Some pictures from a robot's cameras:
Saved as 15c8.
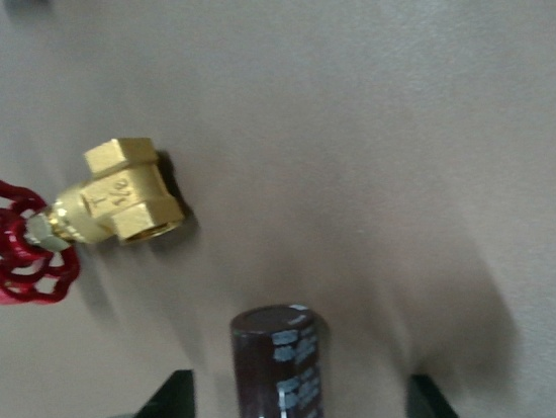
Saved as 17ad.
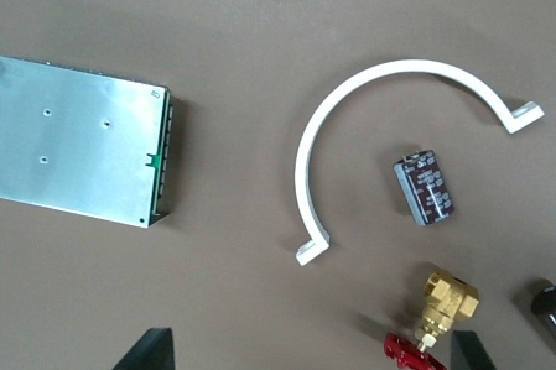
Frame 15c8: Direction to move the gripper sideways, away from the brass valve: right.
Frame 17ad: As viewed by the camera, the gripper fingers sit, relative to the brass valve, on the left.
